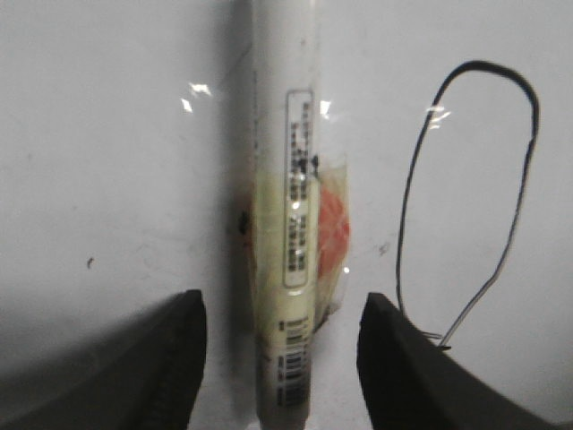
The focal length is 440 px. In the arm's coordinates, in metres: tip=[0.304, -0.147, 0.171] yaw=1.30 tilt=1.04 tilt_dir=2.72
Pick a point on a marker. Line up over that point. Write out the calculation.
Marker: at (286, 243)
Going straight down, the gripper lands at: (285, 322)
Gap right in the picture ≈ -0.008 m
Gap up in the picture ≈ 0.007 m
Picture right, in the arm's axes = (cos(yaw), sin(yaw)) = (cos(1.30), sin(1.30)) = (0.267, 0.964)
Picture up, in the arm's axes = (-sin(yaw), cos(yaw)) = (-0.964, 0.267)
Move = gap right × picture right + gap up × picture up = -0.008 × (0.267, 0.964) + 0.007 × (-0.964, 0.267) = (-0.009, -0.006) m
Goal = tip + move = (0.304, -0.147) + (-0.009, -0.006) = (0.295, -0.153) m
Distance to move = √((-0.009)² + (-0.006)²) = 0.011 m
Lined up already (within 0.02 m)? 0.011 < 0.02, so yes
